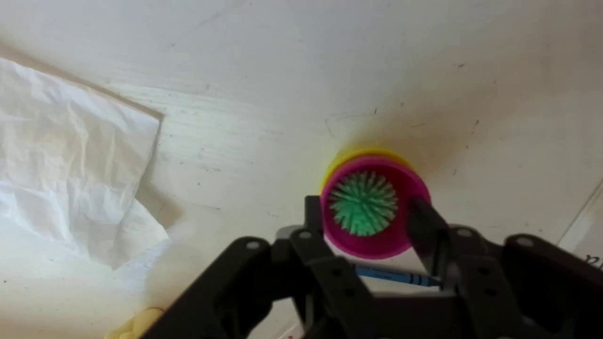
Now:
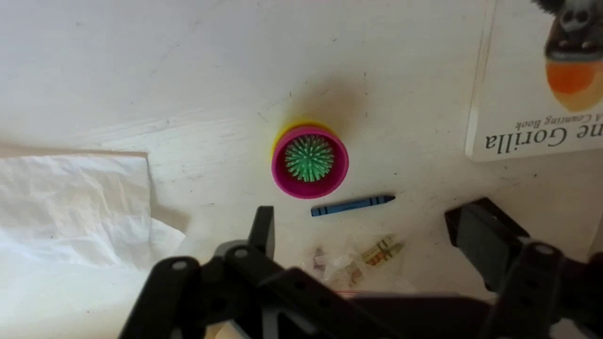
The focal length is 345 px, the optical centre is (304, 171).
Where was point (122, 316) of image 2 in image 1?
[46, 302]
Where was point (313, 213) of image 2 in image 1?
hidden
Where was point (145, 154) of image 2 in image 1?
[160, 116]
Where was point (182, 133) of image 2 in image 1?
[219, 108]
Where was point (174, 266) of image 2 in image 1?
on the gripper
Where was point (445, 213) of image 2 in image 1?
hidden
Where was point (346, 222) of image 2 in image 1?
hidden
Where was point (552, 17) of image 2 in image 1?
out of view
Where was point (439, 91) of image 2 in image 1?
[554, 178]
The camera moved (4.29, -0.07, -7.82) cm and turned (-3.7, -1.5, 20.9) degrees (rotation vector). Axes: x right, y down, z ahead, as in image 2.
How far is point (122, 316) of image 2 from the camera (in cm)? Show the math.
In image 1: (46, 302)
Lens distortion: small
Without the rotation = (46, 302) rotated by (3.7, 1.5, -20.9) degrees = (123, 353)
Parallax in y = 353 − 316 = 37 px
Pixels from centre = 353 − 171 = 182 px
Depth = (focal length × move down − pixels from centre × move ahead) / parallax = (345 × (-0.07) − 182 × (-7.82)) / 37 = (-24.15 − (-1423.24)) / 37 = 1399.09 / 37 = 37.8 cm
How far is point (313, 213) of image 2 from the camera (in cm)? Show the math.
In image 1: hidden, so can't triangulate
Estimated depth ≈ 34.2 cm
